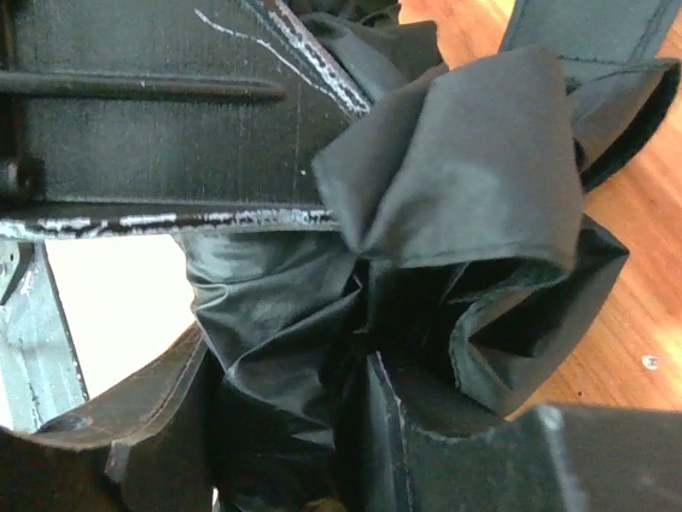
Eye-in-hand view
From the umbrella @ (455, 219), how far is point (38, 401)?
34 centimetres
From point (501, 213), how far is point (558, 333)?
5 centimetres
From point (557, 181), how far is point (103, 149)?
7 centimetres
From point (66, 116), how far is point (447, 152)?
6 centimetres
what depth is the umbrella @ (455, 219) at
8 centimetres
Which has the larger distance to the camera, point (38, 401) or point (447, 152)?
point (38, 401)
